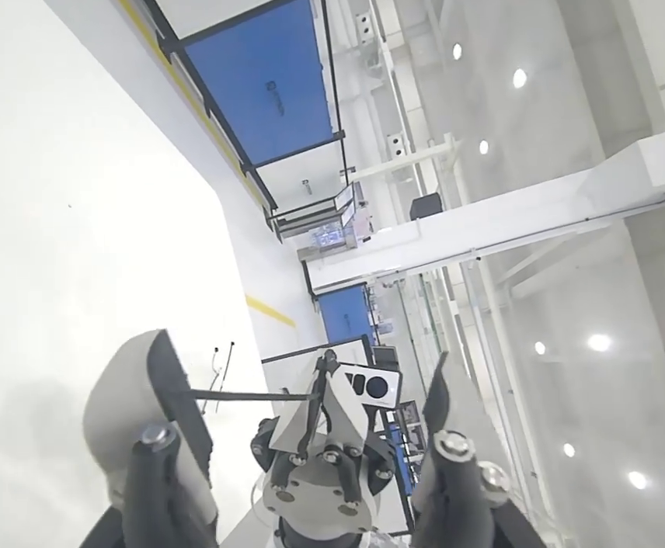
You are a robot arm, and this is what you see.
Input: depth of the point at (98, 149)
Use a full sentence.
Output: In this image, the depth of the point at (98, 149) is roughly 39.5 centimeters.
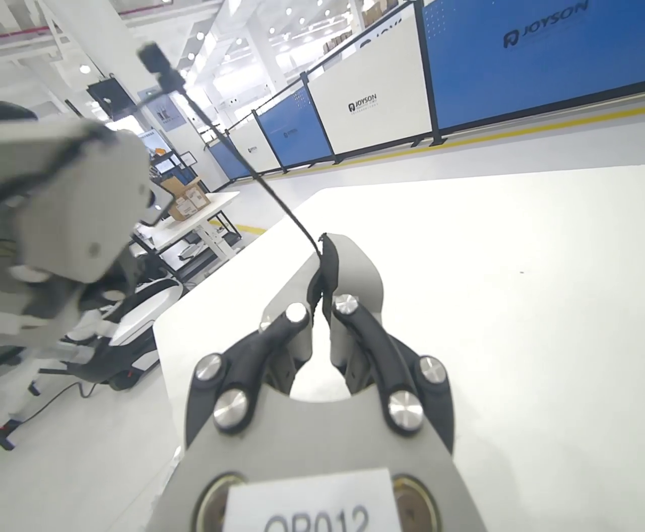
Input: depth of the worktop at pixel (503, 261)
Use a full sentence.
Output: In this image, the depth of the worktop at pixel (503, 261) is roughly 26.4 centimeters.
